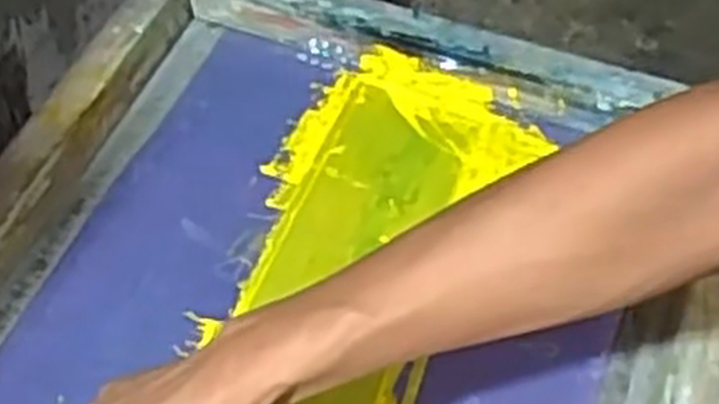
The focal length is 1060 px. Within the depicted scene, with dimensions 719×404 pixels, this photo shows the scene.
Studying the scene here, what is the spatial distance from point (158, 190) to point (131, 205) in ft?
0.079

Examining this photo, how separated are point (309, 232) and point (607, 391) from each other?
0.784 ft

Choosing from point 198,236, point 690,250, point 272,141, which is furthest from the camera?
point 272,141

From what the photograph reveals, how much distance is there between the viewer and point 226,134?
846 millimetres

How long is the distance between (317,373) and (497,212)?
0.107 m

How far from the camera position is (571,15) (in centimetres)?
260.8

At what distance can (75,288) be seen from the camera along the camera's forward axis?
74.3cm

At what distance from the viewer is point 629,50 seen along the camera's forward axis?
101.74 inches

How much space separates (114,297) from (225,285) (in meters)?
0.080

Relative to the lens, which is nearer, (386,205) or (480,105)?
(386,205)

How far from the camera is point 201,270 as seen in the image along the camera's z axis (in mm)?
759

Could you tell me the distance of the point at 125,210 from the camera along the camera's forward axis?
78.4 centimetres

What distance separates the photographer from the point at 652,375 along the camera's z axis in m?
0.724

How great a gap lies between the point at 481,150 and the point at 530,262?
0.416 metres

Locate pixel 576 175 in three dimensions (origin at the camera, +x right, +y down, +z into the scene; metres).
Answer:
(0.090, -0.010, 0.449)

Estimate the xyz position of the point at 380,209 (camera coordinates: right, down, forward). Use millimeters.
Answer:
(16, 6, 805)

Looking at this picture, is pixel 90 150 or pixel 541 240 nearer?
pixel 541 240

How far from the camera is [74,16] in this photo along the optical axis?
4.013 ft

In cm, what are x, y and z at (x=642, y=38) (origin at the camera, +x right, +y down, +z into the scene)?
(67.7, -39.0, 263.6)

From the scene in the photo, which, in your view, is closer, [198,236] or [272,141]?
[198,236]

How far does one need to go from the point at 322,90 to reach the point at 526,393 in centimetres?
32.0

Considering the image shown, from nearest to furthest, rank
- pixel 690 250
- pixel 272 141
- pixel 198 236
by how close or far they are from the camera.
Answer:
pixel 690 250 → pixel 198 236 → pixel 272 141

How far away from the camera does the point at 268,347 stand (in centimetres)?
47.9
